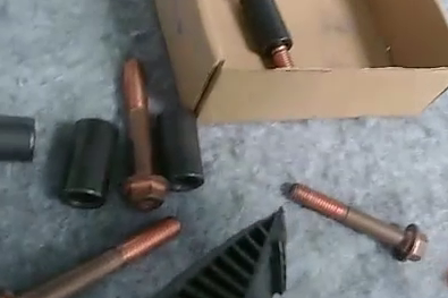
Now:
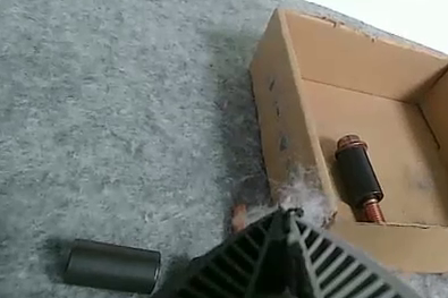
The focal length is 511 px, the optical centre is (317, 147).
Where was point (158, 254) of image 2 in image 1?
[32, 119]
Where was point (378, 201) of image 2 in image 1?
[287, 48]
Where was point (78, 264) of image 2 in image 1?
out of view
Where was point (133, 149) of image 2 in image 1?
out of view
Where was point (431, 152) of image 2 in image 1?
out of view
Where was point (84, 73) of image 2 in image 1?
out of view
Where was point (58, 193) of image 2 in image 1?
out of view
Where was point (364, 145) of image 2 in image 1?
out of view
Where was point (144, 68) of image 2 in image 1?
out of view
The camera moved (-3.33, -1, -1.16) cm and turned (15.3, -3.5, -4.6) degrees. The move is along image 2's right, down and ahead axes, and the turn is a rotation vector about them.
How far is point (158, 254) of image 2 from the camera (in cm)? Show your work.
Match in image 1: (32, 119)
Lens distortion: small
With the camera's turn undone = (32, 119) rotated by (-15.3, 3.5, 4.6) degrees = (65, 234)
Shift in x = 65 - 158 = -93 px
Pixels from centre = 65 - 317 = -252 px
Depth = (focal length × move right - pixels from centre × move ahead) / shift = (511 × (-3.33) - (-252) × (-1.16)) / (-93) = (-1701.63 - 292.32) / (-93) = -1993.95 / (-93) = 21.4 cm
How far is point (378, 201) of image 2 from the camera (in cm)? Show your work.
Match in image 1: (287, 48)
Lens distortion: small
With the camera's turn undone = (287, 48) rotated by (-15.3, 3.5, 4.6) degrees = (321, 185)
Shift in x = 321 - 378 = -57 px
Pixels from centre = 321 - 317 = 4 px
Depth = (focal length × move right - pixels from centre × move ahead) / shift = (511 × (-3.33) - 4 × (-1.16)) / (-57) = (-1701.63 - (-4.64)) / (-57) = -1696.99 / (-57) = 29.8 cm
